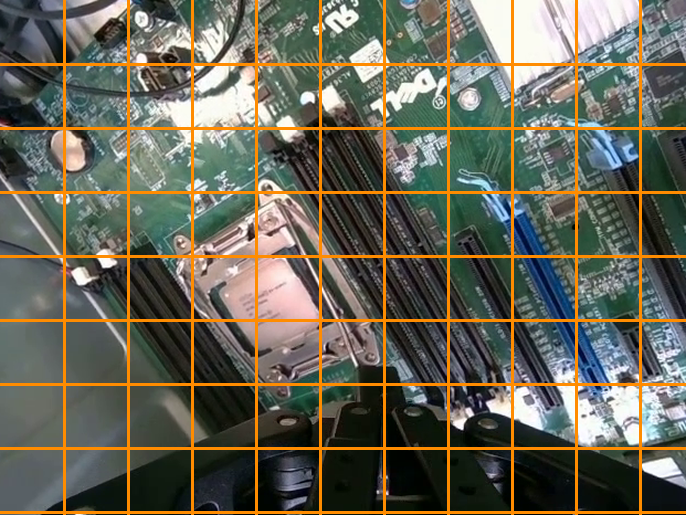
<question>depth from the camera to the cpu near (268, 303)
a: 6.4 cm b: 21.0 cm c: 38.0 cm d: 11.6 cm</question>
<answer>b</answer>
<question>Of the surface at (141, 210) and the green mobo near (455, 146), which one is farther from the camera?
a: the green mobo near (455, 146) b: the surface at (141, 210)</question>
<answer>b</answer>
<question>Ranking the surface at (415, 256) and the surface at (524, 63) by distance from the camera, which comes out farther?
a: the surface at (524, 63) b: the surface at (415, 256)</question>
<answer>b</answer>
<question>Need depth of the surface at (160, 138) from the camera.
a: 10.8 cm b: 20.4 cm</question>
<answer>b</answer>
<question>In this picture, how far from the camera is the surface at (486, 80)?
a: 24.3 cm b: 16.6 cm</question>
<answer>b</answer>
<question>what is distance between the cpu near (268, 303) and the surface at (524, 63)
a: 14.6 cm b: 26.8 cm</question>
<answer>a</answer>
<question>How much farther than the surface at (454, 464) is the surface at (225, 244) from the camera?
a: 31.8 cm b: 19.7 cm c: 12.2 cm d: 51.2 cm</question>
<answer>c</answer>
